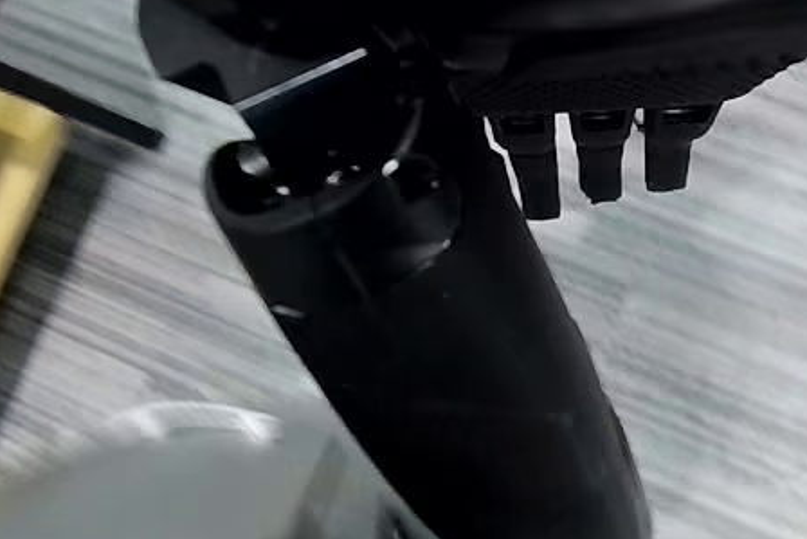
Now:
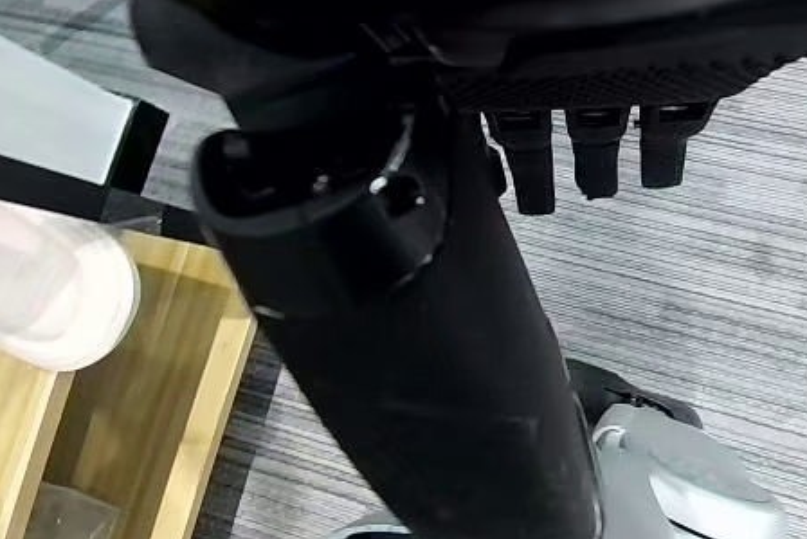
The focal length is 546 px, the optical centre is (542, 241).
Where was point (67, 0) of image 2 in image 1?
out of view
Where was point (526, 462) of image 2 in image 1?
on the gripper
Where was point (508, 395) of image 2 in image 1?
on the gripper
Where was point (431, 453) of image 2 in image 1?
on the gripper
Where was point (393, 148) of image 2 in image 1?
on the gripper
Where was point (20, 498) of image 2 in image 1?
out of view
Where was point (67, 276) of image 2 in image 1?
out of view
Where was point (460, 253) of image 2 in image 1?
on the gripper
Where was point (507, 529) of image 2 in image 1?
on the gripper
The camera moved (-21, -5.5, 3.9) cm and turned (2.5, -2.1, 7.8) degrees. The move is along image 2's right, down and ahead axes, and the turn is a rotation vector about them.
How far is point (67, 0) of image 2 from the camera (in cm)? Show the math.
Same point in image 1: out of view, so can't triangulate
Depth by eye ≈ 78.8 cm
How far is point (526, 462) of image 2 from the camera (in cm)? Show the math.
Same point in image 1: it moves with the camera, so can't triangulate
Depth by eye ≈ 9.4 cm
